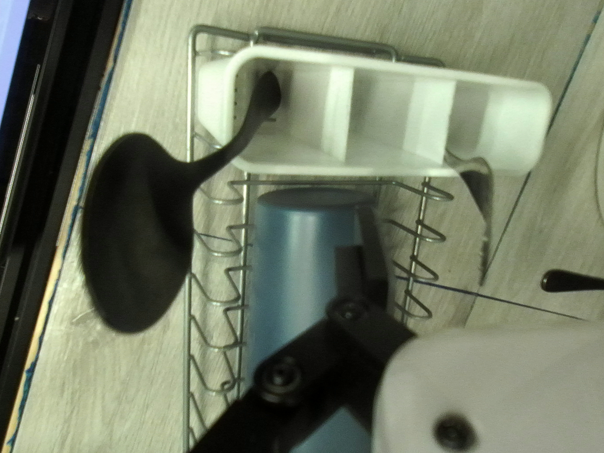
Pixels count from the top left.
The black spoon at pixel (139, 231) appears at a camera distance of 10.2 cm.
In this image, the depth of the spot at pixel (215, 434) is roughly 9.2 cm.
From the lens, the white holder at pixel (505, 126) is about 22.9 cm away.
